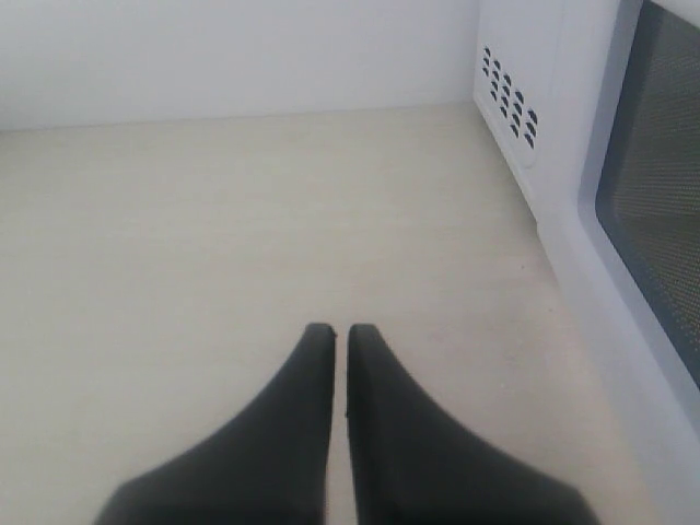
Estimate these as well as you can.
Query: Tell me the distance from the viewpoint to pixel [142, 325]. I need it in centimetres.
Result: 36.4 cm or so.
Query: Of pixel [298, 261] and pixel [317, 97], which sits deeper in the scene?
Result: Pixel [317, 97].
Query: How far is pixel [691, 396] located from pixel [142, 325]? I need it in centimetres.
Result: Straight line: 31.3 cm.
